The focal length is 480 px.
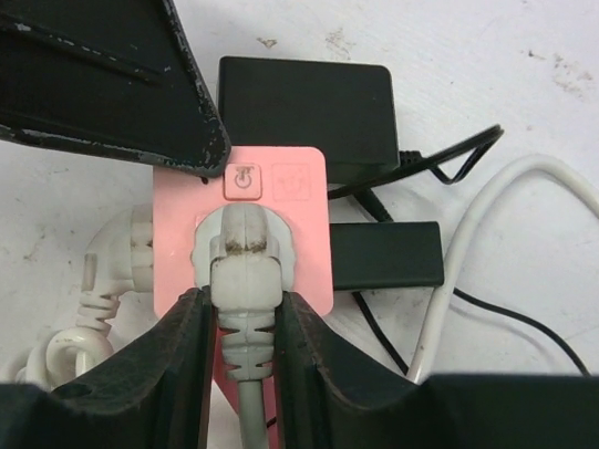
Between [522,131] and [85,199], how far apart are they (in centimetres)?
22.6

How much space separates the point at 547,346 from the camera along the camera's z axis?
228 millimetres

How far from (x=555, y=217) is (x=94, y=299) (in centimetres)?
21.5

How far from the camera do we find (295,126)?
186 millimetres

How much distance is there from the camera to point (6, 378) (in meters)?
0.21

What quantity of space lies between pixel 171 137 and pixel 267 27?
6.23 inches

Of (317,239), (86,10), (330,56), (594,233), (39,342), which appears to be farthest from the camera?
(330,56)

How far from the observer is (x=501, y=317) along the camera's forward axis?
0.23 meters

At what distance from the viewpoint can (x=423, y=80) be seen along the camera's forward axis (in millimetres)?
264

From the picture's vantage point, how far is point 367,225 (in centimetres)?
18.7

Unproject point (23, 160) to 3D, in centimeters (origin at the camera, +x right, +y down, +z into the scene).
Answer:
(-14.7, -3.4, 24.4)

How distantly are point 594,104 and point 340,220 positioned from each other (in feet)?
0.47

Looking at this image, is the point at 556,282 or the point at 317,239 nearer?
the point at 317,239

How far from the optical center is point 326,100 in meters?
0.19

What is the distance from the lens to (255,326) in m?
0.12

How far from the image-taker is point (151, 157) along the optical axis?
0.14 meters

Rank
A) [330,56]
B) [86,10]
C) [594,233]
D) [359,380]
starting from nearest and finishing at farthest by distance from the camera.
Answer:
[359,380], [86,10], [594,233], [330,56]

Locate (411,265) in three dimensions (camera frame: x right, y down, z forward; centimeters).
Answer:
(4.2, 1.6, 18.6)

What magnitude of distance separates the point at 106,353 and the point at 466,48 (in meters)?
0.24

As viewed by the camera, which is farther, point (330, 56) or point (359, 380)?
point (330, 56)

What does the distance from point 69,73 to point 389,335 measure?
17.5 centimetres

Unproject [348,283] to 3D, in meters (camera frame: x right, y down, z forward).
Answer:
(0.018, 0.022, 0.179)

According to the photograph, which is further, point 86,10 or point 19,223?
point 19,223
